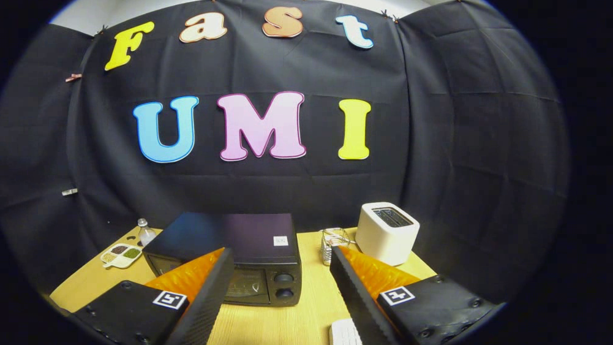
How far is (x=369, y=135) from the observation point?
920 millimetres

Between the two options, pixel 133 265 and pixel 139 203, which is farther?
pixel 139 203

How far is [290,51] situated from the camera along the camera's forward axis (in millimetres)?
774

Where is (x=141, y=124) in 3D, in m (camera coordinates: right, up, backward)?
(-0.730, 0.252, -0.652)

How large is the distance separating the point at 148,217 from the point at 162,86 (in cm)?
71.4

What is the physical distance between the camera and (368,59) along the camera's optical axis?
86.6cm

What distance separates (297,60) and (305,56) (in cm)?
5.2

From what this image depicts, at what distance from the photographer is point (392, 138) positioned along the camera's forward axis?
954 millimetres

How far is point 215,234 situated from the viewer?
15.40 inches

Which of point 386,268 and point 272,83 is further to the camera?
point 272,83

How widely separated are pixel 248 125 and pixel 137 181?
23.85 inches

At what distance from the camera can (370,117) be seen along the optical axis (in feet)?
2.978

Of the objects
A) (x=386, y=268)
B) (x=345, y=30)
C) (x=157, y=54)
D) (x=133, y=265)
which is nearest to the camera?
(x=386, y=268)

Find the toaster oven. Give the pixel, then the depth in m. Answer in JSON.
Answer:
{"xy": [250, 242], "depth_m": 0.372}

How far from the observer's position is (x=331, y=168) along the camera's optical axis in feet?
2.950

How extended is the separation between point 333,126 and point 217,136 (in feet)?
1.671

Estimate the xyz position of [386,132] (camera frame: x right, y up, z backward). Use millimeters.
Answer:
(406, 224, -941)

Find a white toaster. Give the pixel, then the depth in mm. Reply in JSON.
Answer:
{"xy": [387, 232], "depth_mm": 471}

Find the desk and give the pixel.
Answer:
(273, 332)

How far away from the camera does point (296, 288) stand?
331 mm
